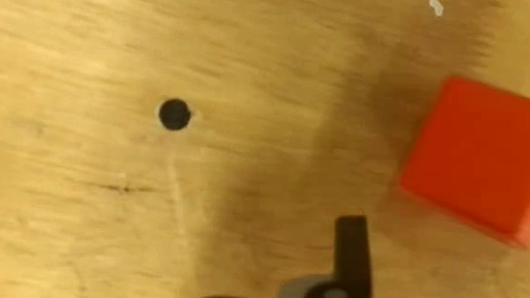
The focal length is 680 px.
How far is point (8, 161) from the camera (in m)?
0.19
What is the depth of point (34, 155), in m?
0.19
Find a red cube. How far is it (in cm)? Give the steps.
Position in the image: (491, 159)
Edges: (463, 218), (519, 96)
Apparent size = sqrt((519 - 463)^2 + (218 - 96)^2) = 134 px
Real size ≈ 3.7 cm
Depth = focal length * real size / apparent size = 680 * 3.7 / 134 = 18.8 cm
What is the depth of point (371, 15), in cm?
20.8
